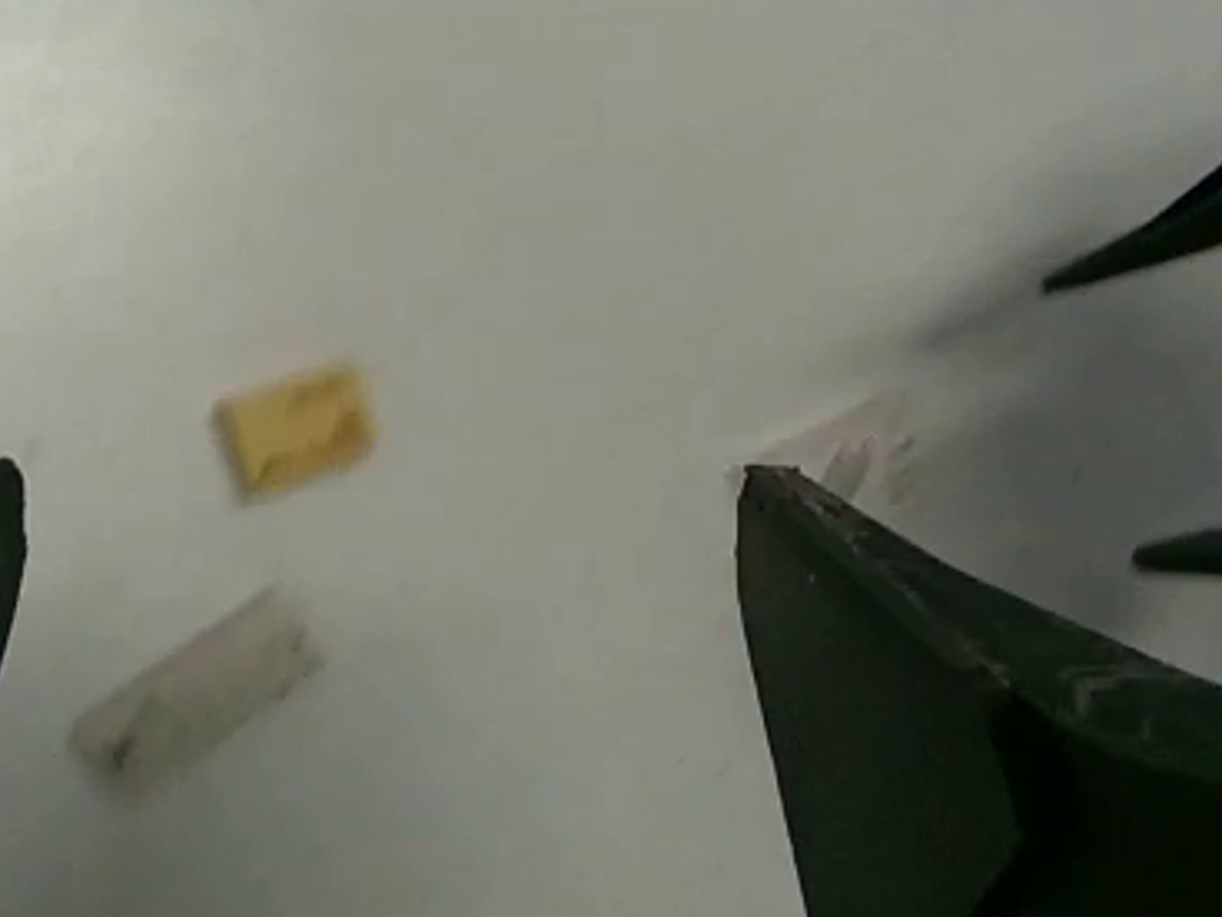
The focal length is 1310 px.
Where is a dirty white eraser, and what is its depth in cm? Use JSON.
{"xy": [250, 662], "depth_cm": 29.2}
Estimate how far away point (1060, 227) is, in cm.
41.0
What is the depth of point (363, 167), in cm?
31.9
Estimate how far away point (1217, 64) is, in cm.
44.4
